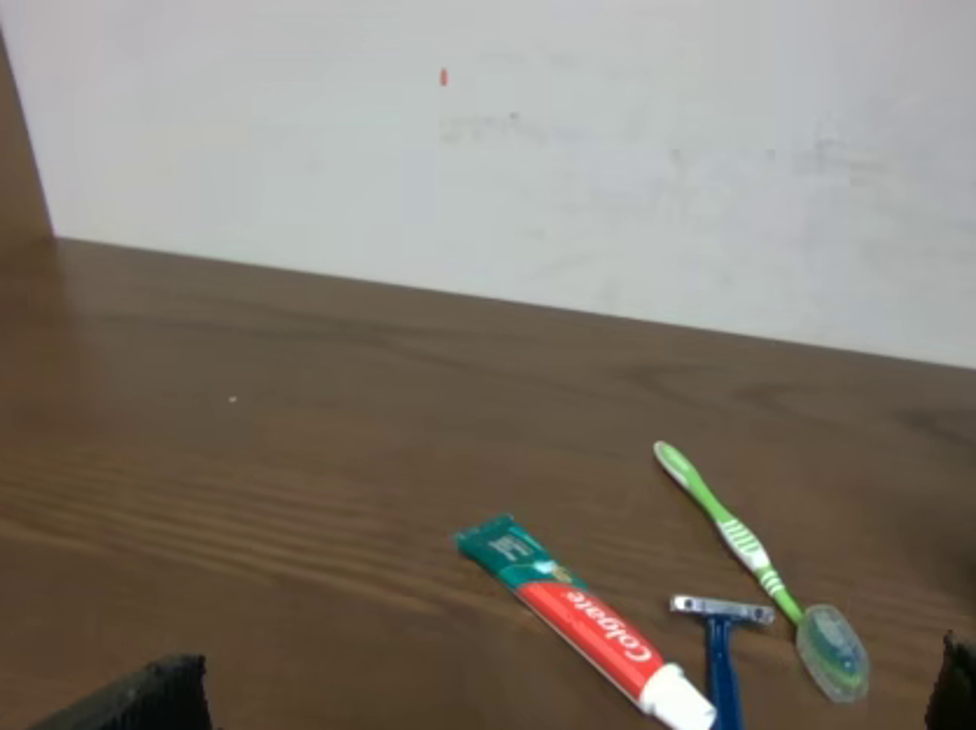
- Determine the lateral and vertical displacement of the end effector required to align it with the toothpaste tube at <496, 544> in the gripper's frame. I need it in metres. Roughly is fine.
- It's 0.03 metres left and 0.13 metres down.
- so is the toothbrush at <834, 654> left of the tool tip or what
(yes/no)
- No.
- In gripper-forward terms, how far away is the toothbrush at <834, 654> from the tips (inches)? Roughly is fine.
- Approximately 7 inches.
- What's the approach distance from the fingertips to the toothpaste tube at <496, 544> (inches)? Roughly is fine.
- The toothpaste tube at <496, 544> is 9 inches ahead.
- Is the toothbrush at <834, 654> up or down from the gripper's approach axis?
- Shift down.
